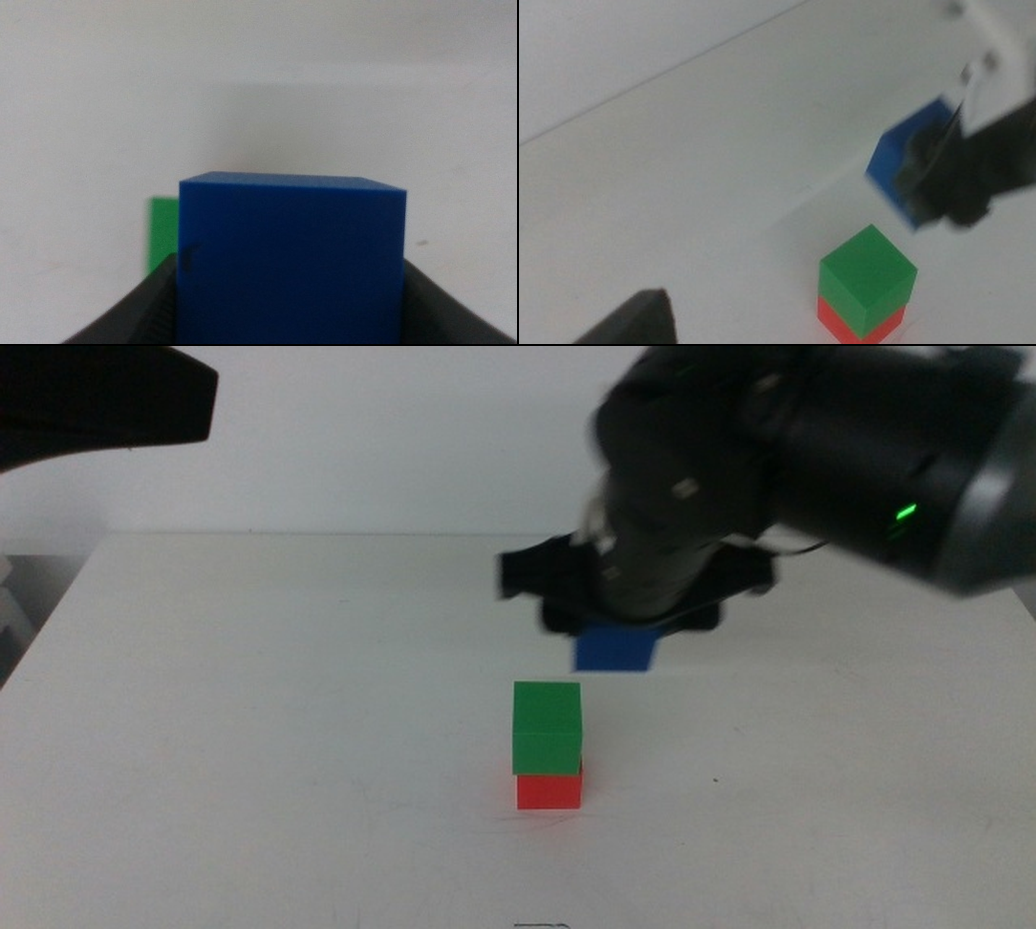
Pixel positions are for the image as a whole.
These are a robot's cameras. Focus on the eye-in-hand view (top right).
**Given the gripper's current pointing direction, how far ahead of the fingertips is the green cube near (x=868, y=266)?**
The green cube near (x=868, y=266): 31.6 centimeters.

